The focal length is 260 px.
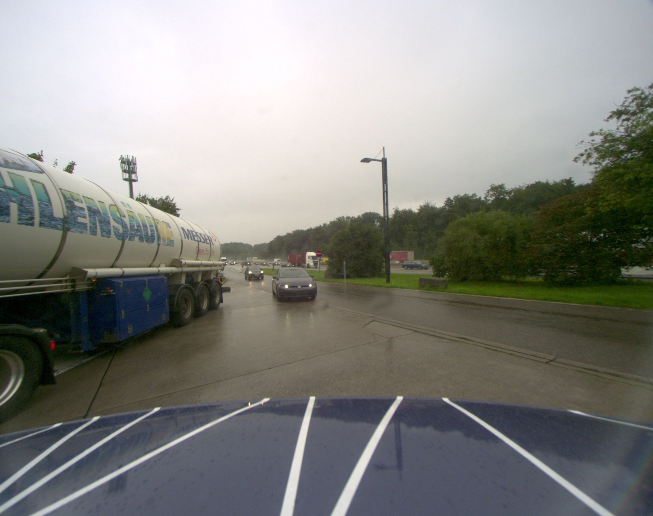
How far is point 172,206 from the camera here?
2507cm

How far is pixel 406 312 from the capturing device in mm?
8505

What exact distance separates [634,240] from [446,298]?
23.3 feet

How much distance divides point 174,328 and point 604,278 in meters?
15.2

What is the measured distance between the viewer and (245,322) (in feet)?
24.7

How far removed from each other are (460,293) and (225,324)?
399 inches

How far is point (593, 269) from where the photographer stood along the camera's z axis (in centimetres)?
1107

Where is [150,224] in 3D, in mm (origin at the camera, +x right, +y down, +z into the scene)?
(-4142, -787, 5871)

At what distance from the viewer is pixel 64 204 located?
144 inches

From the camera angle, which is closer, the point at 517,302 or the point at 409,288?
the point at 517,302

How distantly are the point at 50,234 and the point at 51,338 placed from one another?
2.02 metres

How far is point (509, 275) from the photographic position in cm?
1437

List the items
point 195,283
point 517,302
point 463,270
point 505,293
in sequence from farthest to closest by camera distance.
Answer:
point 463,270, point 505,293, point 517,302, point 195,283

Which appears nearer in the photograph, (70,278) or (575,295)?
(70,278)

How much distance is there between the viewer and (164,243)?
6.18m

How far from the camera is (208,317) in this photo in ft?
27.8

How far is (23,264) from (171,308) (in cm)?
333

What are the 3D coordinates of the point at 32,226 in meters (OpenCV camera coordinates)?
(-3.73, -0.40, 3.09)

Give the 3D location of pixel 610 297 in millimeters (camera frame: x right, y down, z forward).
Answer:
(9618, 1385, 9316)

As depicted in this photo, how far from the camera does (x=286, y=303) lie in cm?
1118

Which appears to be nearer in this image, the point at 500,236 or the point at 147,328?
the point at 147,328

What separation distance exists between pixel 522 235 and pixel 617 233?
3115 mm

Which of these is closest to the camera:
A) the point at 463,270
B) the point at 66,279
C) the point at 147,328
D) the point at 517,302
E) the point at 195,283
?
the point at 66,279
